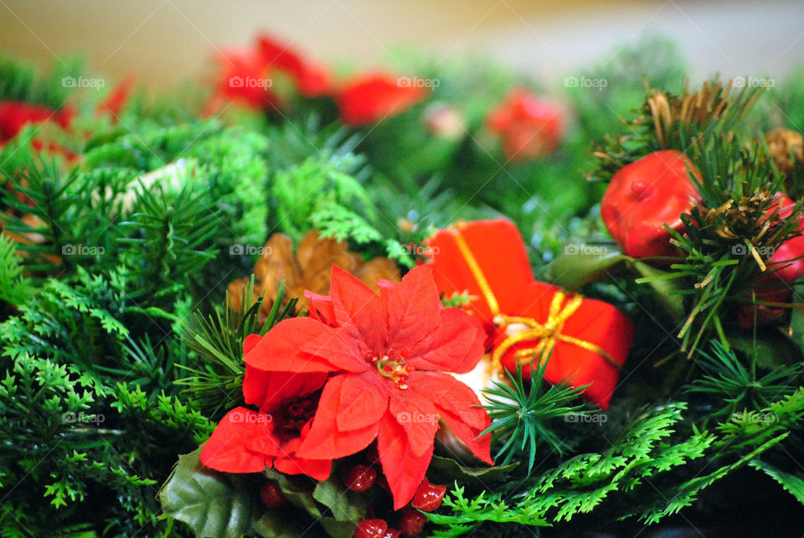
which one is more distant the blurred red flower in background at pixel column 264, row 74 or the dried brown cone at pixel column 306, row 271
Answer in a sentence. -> Given the blurred red flower in background at pixel column 264, row 74 and the dried brown cone at pixel column 306, row 271, the farther one from the lens is the blurred red flower in background.
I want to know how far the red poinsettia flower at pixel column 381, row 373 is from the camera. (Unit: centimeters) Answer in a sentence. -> The red poinsettia flower at pixel column 381, row 373 has a depth from the camera of 21.1 centimeters.
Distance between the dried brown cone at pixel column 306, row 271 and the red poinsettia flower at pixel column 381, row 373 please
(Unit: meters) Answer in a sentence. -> Measured in 3D, the distance from the dried brown cone at pixel column 306, row 271 to the red poinsettia flower at pixel column 381, row 373 is 0.059 meters.
